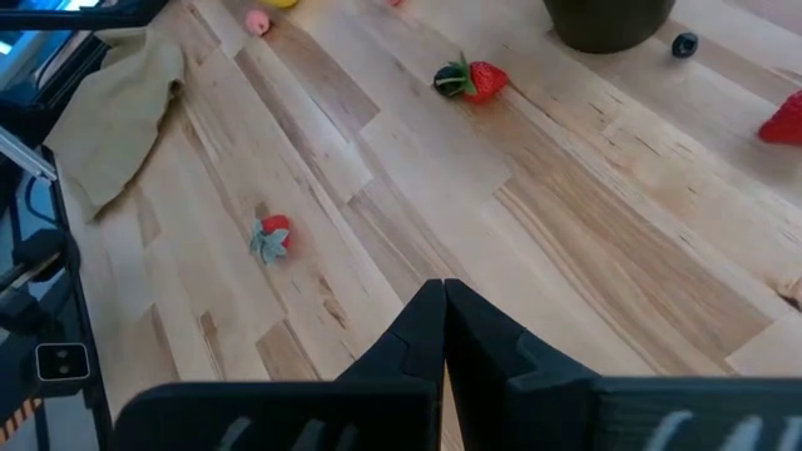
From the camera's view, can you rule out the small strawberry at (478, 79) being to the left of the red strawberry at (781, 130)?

no

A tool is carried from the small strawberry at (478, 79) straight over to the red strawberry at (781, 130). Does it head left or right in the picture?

right

